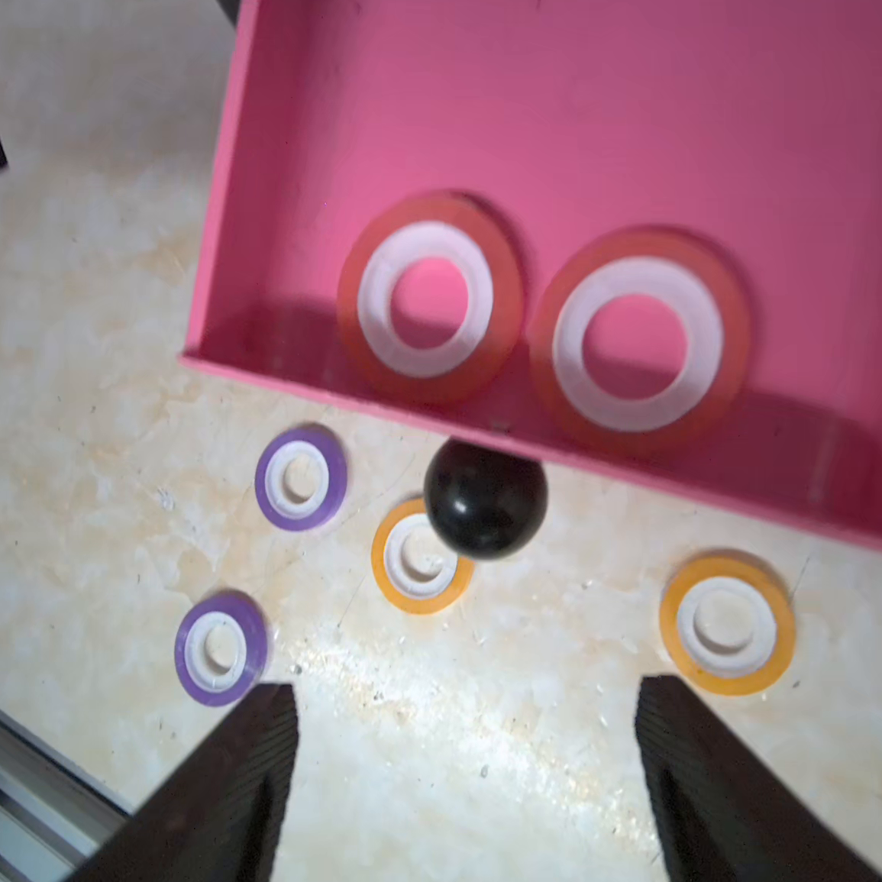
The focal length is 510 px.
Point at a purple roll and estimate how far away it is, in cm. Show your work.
Position in the image: (295, 514)
Edge pixels: (255, 479), (347, 479)
Size in pixels = 347 - 255 = 92 px
Actual size: about 5.5 cm
Depth = focal length * actual size / size in pixels = 510 * 5.5 / 92 = 30.5 cm
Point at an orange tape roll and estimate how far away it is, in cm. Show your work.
Position in the image: (437, 224)
Edge pixels: (337, 305), (522, 293)
Size in pixels = sqrt((522 - 337)^2 + (305 - 293)^2) = 185 px
Actual size: about 5.6 cm
Depth = focal length * actual size / size in pixels = 510 * 5.6 / 185 = 15.4 cm
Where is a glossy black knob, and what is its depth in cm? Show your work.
Position in the image: (483, 485)
Edge pixels: (423, 488), (542, 520)
Size in pixels = sqrt((542 - 423)^2 + (520 - 488)^2) = 123 px
Actual size: about 3.1 cm
Depth = focal length * actual size / size in pixels = 510 * 3.1 / 123 = 12.9 cm
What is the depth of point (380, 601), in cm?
28.1
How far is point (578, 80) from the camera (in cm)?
14.1
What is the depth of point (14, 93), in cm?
41.2
